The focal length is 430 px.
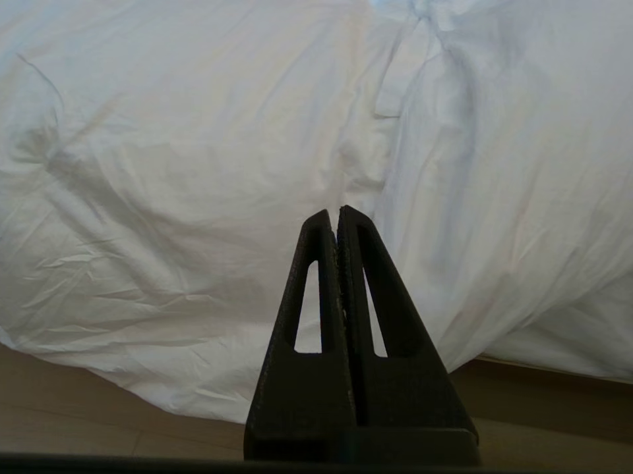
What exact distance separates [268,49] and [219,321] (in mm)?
298

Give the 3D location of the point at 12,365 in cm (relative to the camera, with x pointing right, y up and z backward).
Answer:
(-57.8, -24.4, -78.6)

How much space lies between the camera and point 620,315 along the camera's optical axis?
442 millimetres

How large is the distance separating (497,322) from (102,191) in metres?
0.382

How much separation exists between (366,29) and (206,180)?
0.911 ft

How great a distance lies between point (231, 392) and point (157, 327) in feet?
0.352

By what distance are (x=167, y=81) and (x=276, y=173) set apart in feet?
0.526

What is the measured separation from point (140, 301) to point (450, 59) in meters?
0.393

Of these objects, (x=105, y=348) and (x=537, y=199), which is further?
(x=105, y=348)

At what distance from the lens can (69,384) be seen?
0.770 meters

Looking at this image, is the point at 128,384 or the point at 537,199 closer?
the point at 537,199

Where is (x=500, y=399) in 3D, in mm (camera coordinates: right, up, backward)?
(324, -288, -768)

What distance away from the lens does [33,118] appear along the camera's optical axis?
42.3 centimetres

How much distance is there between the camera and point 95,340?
48.2 centimetres

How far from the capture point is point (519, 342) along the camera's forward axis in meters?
0.488

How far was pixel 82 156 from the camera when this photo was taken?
411mm

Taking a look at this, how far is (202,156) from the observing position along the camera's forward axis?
0.405 m

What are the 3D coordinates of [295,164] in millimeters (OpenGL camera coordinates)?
(-19, 67, -398)

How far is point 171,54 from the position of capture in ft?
1.504

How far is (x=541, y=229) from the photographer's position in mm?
338

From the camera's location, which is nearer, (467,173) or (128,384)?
(467,173)
